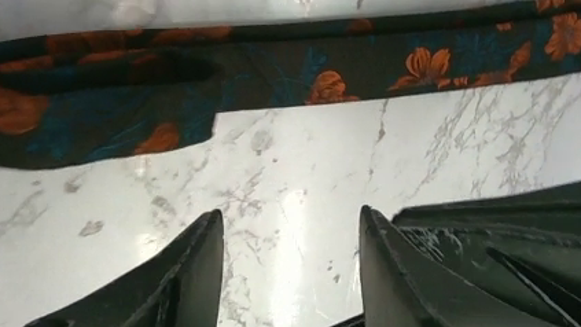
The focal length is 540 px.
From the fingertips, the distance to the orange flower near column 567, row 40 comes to 29 centimeters.
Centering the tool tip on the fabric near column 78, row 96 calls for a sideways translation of 7 centimeters to the left.
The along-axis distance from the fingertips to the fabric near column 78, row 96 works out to 5 centimeters.
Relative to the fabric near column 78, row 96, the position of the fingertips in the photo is lower.
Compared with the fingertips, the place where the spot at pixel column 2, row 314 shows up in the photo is lower.
